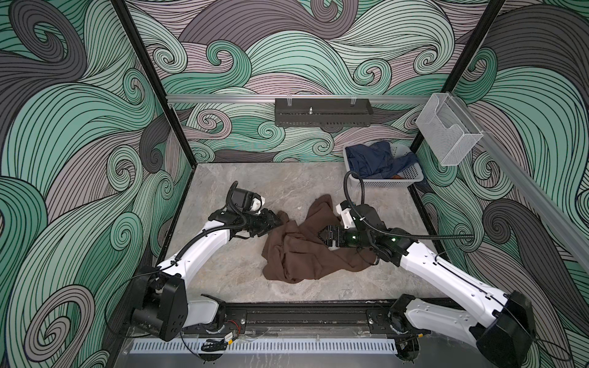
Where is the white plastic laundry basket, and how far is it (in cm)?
(371, 164), 113.8 cm
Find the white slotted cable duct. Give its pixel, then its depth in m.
(228, 346), 0.706 m
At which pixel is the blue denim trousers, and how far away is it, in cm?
(376, 160), 114.9 cm
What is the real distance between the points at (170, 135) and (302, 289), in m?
0.908
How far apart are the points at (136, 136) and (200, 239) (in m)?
0.559
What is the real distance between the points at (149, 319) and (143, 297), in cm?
4.3
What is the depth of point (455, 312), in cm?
52.7
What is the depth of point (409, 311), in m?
0.620
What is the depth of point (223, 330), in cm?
72.6
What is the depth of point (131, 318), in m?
0.421
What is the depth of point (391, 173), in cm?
114.2
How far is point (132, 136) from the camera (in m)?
0.804
